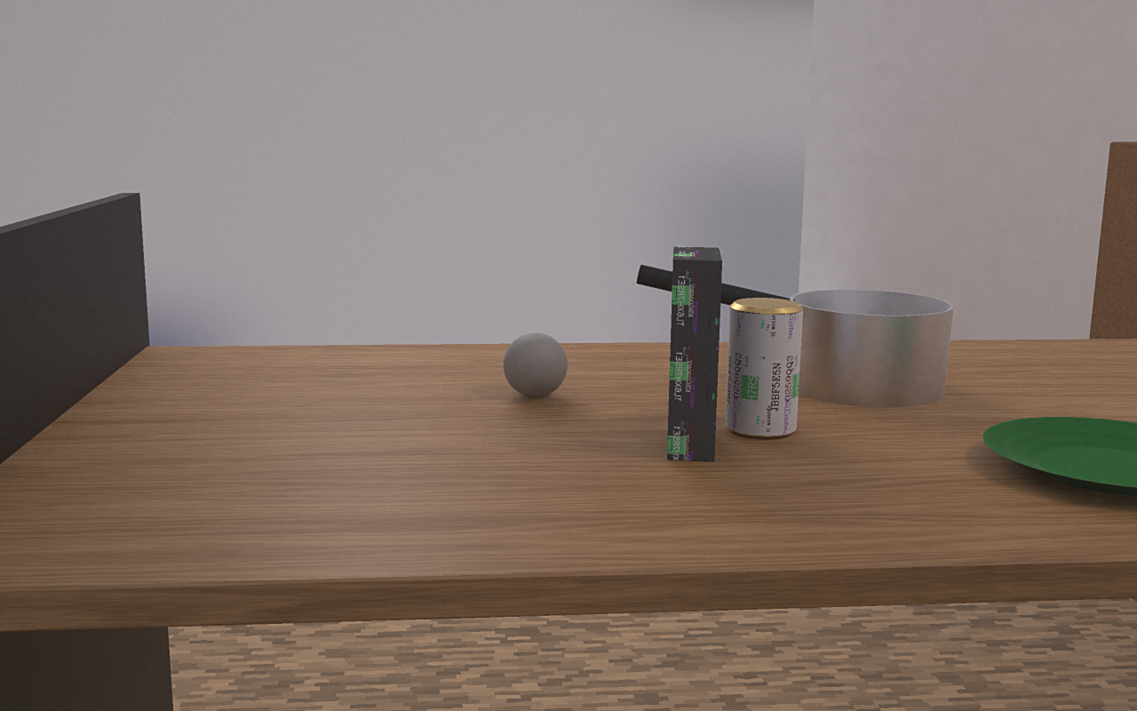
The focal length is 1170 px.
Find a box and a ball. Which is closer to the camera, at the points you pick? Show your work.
Box: pixel (694, 353), depth: about 98.9 cm
Ball: pixel (535, 364), depth: about 118.5 cm
Comparison: 98.9 < 118.5
Answer: box
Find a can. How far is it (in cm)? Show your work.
Location: (763, 368)
Edge pixels: (759, 439), (767, 298)
Size in pixels = sqrt((767 - 759)^2 + (439 - 298)^2) = 141 px
Physical size: about 12.9 cm
Depth = focal length * physical size / size in pixels = 1170 * 12.9 / 141 = 107.0 cm
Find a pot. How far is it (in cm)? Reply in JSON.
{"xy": [860, 343], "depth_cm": 118.6}
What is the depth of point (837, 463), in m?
1.01
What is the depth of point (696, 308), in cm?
98.1
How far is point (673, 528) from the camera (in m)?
0.85
